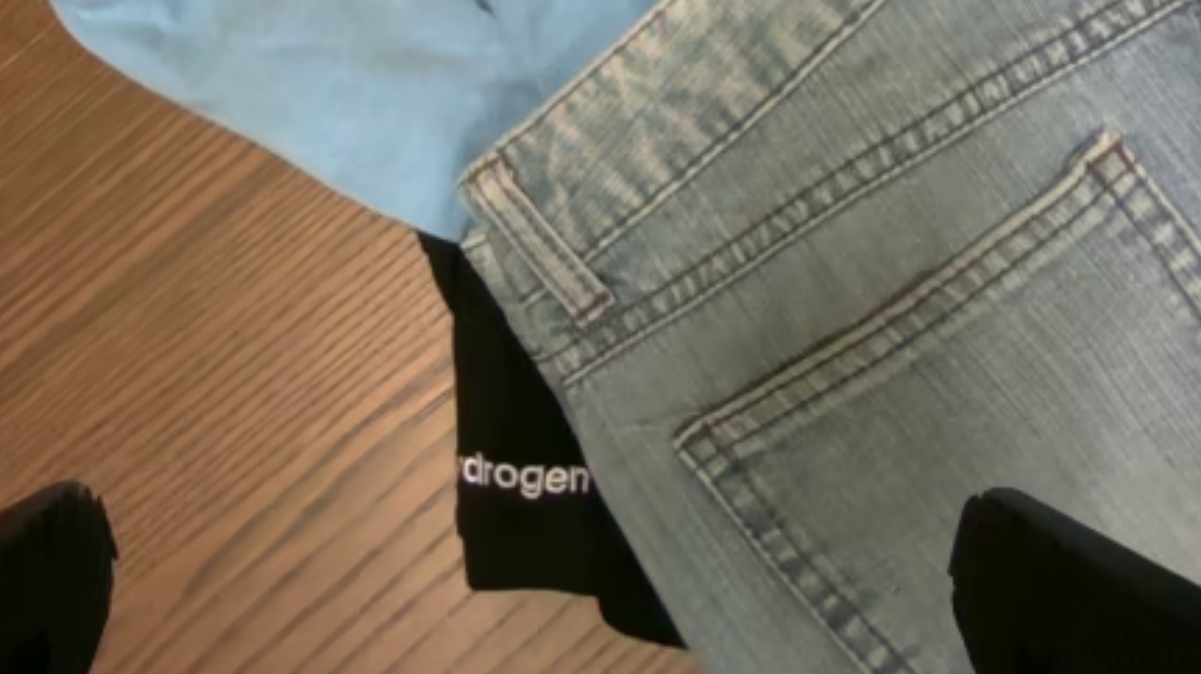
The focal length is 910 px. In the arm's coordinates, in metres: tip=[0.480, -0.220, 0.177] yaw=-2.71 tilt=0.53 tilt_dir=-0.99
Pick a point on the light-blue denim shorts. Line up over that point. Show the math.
Light-blue denim shorts: at (985, 210)
Going straight down, the gripper lands at: (579, 384)
Offset right in the image: about 0.101 m
Offset up in the image: about 0.046 m
Image right, in the arm's axes = (cos(yaw), sin(yaw)) = (cos(-2.71), sin(-2.71)) = (-0.908, -0.418)
Image up, in the arm's axes = (-sin(yaw), cos(yaw)) = (0.418, -0.908)
Move = offset right * image right + offset up * image up = 0.101 * (-0.908, -0.418) + 0.046 * (0.418, -0.908) = (-0.072, -0.084) m
New position = tip + move = (0.480, -0.220) + (-0.072, -0.084) = (0.408, -0.304) m
Length of the move = sqrt((-0.072)^2 + (-0.084)^2) = 0.111 m
Lined up before the move (within 0.02 m)? 0.111 >= 0.02, so no
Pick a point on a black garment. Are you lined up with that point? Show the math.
Black garment: at (519, 438)
Going straight down, the gripper lands at: (579, 384)
Offset right in the image: about -0.018 m
Offset up in the image: about -0.017 m
Image right, in the arm's axes = (cos(yaw), sin(yaw)) = (cos(-2.71), sin(-2.71)) = (-0.908, -0.418)
Image up, in the arm's axes = (-sin(yaw), cos(yaw)) = (0.418, -0.908)
Move = offset right * image right + offset up * image up = -0.018 * (-0.908, -0.418) + (-0.017) * (0.418, -0.908) = (0.009, 0.023) m
New position = tip + move = (0.480, -0.220) + (0.009, 0.023) = (0.489, -0.197) m
Length of the move = sqrt(0.009^2 + 0.023^2) = 0.025 m
Lined up (within 0.02 m)? 0.025 >= 0.02, so no
